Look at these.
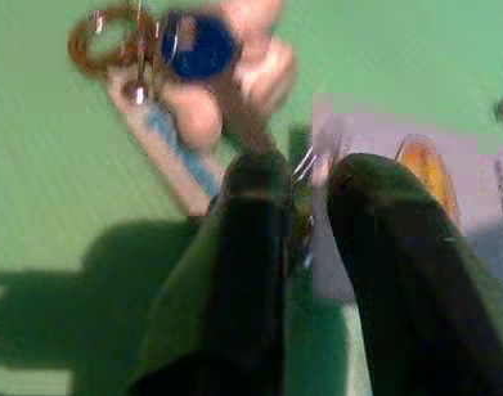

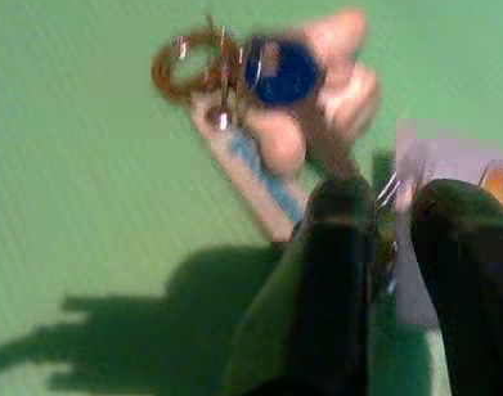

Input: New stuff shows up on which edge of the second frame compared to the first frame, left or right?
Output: left
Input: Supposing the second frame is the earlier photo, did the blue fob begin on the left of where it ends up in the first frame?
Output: no
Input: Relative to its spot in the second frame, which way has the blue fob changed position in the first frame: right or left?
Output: left
